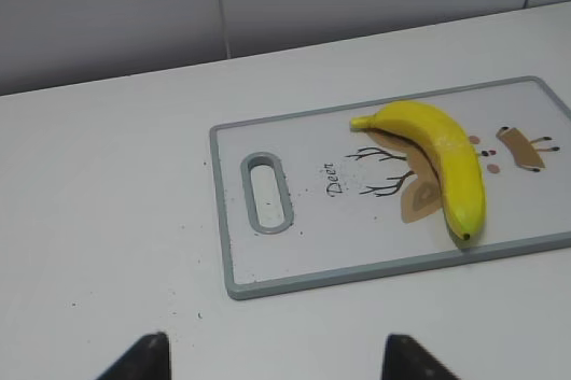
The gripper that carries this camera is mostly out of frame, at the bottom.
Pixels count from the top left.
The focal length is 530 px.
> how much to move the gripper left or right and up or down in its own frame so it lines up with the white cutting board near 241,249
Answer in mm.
Move the gripper 24 millimetres to the left and 94 millimetres down.
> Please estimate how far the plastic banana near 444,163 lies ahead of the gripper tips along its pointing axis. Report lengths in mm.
Something like 341 millimetres.
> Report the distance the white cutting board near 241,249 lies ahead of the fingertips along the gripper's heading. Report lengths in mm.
That'd be 307 millimetres.
